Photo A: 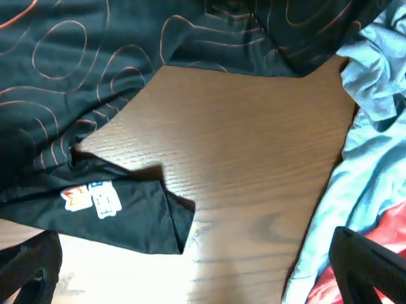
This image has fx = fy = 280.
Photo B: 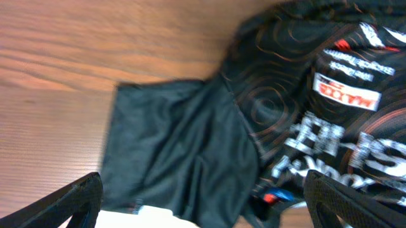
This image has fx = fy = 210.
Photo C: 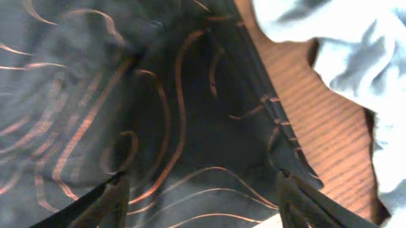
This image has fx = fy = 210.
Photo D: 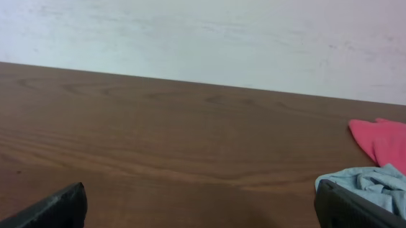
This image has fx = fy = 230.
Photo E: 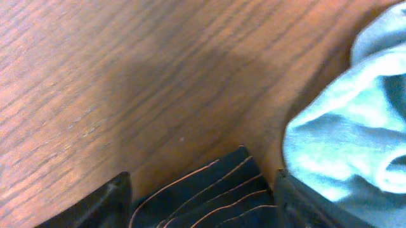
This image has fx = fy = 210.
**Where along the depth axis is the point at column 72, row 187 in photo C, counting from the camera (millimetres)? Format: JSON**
{"estimate_mm": 121}

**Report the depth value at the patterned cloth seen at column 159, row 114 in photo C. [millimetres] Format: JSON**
{"estimate_mm": 120}

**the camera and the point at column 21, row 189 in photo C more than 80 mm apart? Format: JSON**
{"estimate": true}

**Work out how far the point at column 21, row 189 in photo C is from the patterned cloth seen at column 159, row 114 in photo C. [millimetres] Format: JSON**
{"estimate_mm": 93}

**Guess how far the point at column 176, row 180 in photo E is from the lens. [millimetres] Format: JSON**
{"estimate_mm": 106}

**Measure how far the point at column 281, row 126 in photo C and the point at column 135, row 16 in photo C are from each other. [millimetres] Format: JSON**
{"estimate_mm": 108}

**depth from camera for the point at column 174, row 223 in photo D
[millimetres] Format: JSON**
{"estimate_mm": 265}

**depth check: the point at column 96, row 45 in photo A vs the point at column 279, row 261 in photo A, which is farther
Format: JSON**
{"estimate": "point at column 279, row 261 in photo A"}

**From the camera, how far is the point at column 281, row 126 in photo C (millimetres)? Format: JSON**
{"estimate_mm": 121}

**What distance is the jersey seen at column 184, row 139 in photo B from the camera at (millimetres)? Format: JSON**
{"estimate_mm": 265}

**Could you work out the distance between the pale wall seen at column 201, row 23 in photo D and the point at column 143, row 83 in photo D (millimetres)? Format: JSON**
{"estimate_mm": 200}

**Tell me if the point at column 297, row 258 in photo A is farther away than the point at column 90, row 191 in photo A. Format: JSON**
{"estimate": true}

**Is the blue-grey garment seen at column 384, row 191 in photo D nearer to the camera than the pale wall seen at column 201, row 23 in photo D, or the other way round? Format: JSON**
{"estimate": "blue-grey garment"}

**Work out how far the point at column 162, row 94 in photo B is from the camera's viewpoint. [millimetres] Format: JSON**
{"estimate_mm": 263}

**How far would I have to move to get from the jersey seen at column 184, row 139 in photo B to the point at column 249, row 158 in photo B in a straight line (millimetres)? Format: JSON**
{"estimate_mm": 89}

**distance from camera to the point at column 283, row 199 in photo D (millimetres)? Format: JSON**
{"estimate_mm": 310}

